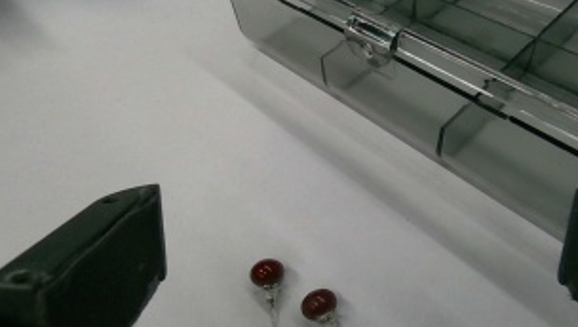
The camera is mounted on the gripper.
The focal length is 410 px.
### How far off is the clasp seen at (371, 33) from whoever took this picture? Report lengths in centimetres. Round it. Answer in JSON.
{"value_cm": 13}

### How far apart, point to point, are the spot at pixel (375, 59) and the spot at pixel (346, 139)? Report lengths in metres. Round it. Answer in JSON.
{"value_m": 0.04}

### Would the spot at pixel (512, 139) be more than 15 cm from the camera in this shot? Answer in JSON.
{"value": false}

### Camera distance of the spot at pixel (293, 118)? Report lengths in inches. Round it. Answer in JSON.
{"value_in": 7}

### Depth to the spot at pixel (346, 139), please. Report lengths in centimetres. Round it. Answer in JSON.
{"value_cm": 17}

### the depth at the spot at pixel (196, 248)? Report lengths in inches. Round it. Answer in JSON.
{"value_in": 6}

